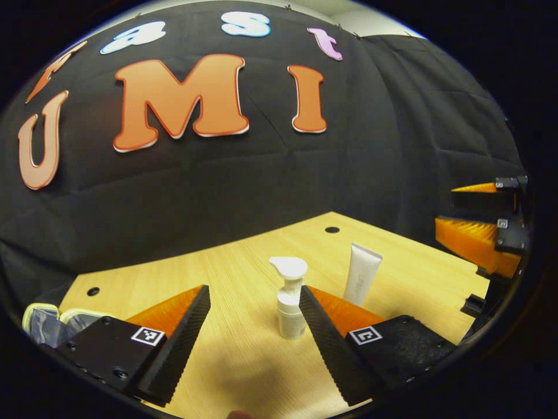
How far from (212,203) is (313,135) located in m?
0.460

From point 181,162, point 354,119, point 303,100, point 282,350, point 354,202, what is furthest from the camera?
point 354,202

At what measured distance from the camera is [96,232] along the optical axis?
36.5cm

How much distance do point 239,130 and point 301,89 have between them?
30.3 centimetres

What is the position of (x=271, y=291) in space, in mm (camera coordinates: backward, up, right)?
(-388, -213, -13)

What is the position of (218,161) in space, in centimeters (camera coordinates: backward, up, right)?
(-50.7, 16.1, -17.3)

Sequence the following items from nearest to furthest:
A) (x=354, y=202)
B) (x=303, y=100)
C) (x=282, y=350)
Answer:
(x=282, y=350), (x=303, y=100), (x=354, y=202)

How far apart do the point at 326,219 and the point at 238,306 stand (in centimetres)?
56.6

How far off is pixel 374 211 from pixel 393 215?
109 millimetres

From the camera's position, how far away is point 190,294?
11.5cm

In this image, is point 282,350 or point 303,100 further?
point 303,100

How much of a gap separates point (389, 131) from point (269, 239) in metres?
0.749

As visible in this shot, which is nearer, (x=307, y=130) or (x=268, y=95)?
(x=268, y=95)

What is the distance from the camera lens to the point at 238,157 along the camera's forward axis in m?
0.531

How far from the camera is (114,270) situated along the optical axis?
42.3 cm

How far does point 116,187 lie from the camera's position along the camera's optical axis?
368mm

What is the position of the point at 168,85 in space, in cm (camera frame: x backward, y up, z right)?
(-33.1, 39.1, -28.1)

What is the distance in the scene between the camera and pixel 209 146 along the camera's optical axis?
0.475 m

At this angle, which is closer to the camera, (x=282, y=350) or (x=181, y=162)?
(x=282, y=350)

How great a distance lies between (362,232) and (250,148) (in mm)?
515

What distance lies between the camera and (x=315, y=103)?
590mm

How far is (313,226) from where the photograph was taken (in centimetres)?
73.4

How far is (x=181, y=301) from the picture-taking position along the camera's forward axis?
0.102 metres
